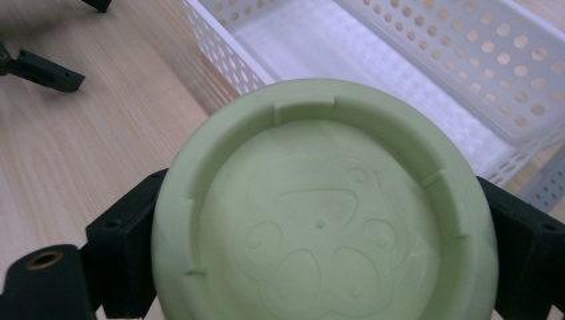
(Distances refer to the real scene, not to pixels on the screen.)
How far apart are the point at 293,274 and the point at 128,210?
42 millimetres

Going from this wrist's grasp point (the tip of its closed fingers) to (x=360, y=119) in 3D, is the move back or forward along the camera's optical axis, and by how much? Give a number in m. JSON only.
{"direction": "back", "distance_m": 0.032}

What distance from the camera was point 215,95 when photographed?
0.803 feet

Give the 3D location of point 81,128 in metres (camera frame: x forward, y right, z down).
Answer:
(0.228, -0.159, -0.025)

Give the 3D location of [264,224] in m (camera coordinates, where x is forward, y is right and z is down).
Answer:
(0.073, -0.004, 0.016)

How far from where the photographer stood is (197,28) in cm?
21.6

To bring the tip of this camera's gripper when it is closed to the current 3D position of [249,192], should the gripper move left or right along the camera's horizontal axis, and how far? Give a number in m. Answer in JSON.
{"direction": "left", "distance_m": 0.017}

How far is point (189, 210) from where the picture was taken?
2.67 inches

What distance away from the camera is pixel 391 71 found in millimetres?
257

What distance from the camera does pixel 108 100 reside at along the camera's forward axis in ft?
0.788

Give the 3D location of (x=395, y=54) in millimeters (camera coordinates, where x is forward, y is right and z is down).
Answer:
(265, 104, -97)

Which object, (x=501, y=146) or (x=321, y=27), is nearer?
(x=501, y=146)

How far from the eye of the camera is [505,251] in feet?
0.222

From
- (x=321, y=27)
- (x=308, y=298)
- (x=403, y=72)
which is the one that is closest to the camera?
(x=308, y=298)

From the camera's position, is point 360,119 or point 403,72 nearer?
point 360,119

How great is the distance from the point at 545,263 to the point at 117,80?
28.8 cm

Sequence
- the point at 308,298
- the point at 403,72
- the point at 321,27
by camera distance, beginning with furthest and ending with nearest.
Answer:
the point at 321,27 > the point at 403,72 > the point at 308,298

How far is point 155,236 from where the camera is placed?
6.6 cm

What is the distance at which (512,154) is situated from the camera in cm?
22.4

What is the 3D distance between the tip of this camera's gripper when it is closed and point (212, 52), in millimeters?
158

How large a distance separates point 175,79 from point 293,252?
0.736ft

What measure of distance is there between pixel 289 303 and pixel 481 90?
245 millimetres

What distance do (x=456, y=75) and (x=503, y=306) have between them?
0.222 m

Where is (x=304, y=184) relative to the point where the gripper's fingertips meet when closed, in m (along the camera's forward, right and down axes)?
(-0.036, -0.003, 0.000)

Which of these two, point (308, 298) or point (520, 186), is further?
point (520, 186)

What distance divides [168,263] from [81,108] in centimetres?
23.1

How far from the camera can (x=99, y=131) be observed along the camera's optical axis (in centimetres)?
22.8
